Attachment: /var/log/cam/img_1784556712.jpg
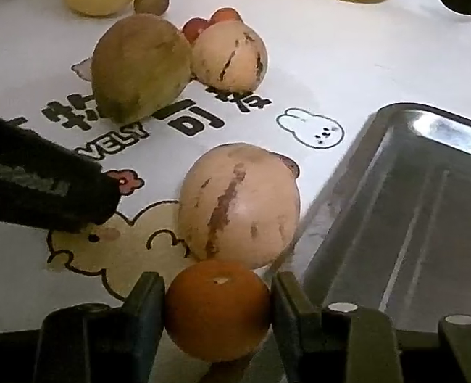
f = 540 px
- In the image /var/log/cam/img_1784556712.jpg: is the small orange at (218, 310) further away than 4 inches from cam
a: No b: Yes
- b: Yes
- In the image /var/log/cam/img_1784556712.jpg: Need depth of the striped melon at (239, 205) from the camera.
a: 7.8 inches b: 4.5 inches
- a: 7.8 inches
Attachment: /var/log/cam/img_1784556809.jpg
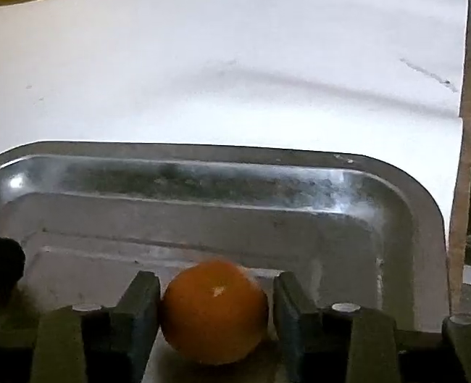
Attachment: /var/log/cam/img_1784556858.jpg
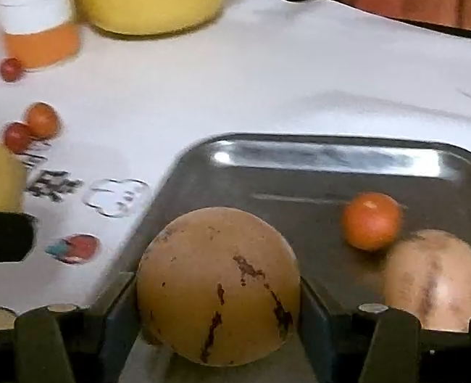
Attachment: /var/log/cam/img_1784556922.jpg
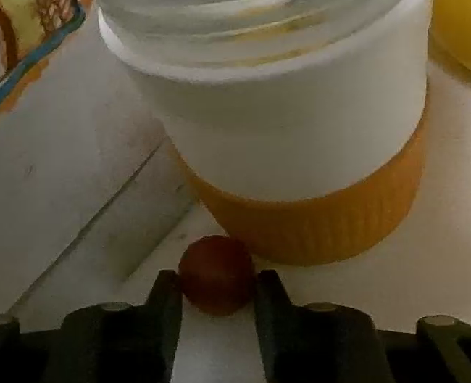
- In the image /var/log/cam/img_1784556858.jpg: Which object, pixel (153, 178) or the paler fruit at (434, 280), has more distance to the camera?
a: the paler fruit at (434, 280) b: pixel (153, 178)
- b: pixel (153, 178)
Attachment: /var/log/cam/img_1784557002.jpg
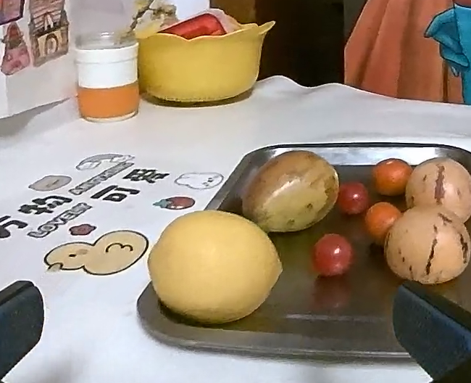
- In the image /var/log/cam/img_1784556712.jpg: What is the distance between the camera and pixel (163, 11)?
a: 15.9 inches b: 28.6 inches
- a: 15.9 inches
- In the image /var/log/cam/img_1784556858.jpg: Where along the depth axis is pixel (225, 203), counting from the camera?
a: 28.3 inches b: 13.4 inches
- b: 13.4 inches
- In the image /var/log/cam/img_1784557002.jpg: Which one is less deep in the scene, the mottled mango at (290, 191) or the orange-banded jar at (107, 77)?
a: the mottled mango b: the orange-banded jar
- a: the mottled mango
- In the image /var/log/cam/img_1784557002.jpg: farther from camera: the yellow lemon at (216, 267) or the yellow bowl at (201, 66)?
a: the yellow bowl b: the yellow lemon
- a: the yellow bowl
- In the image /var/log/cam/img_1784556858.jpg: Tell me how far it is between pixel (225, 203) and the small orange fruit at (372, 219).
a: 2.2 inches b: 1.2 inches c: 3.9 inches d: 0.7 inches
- c: 3.9 inches
